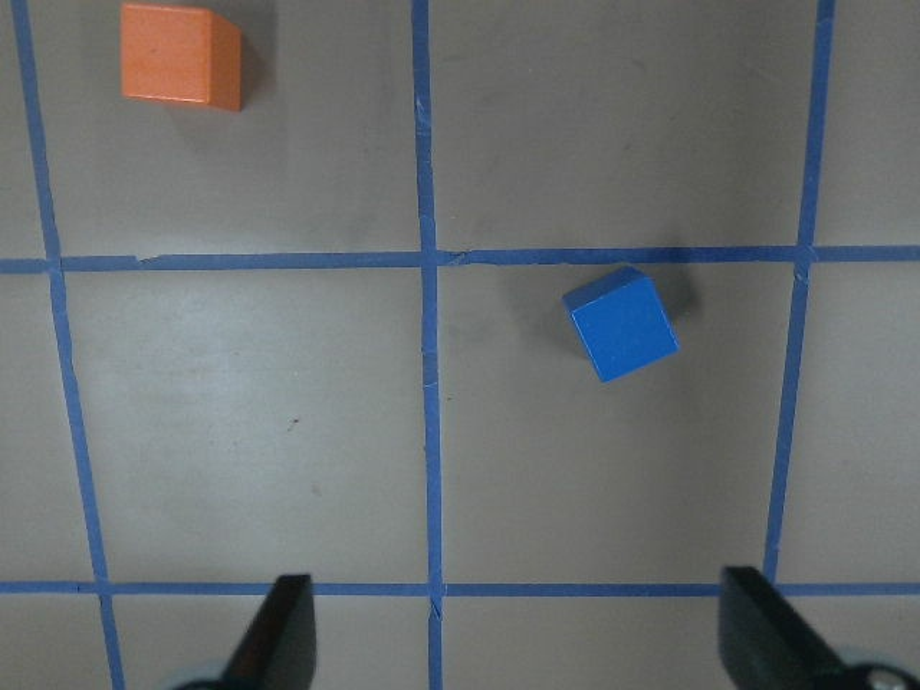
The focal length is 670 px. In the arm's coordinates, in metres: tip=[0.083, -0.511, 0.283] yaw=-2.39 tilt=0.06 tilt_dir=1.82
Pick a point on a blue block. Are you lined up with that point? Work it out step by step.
Blue block: at (618, 315)
Spot straight below the gripper: (494, 360)
Error right in the picture ≈ 0.072 m
Error up in the picture ≈ 0.036 m
Picture right, in the arm's axes = (cos(yaw), sin(yaw)) = (cos(-2.39), sin(-2.39)) = (-0.731, -0.683)
Picture up, in the arm's axes = (-sin(yaw), cos(yaw)) = (0.683, -0.731)
Move = error right · picture right + error up · picture up = 0.072 · (-0.731, -0.683) + 0.036 · (0.683, -0.731) = (-0.028, -0.075) m
Target = tip + move = (0.083, -0.511) + (-0.028, -0.075) = (0.055, -0.586) m
Length of the move = √((-0.028)² + (-0.075)²) = 0.080 m
Lined up (within 0.02 m)? 0.080 ≥ 0.02, so no
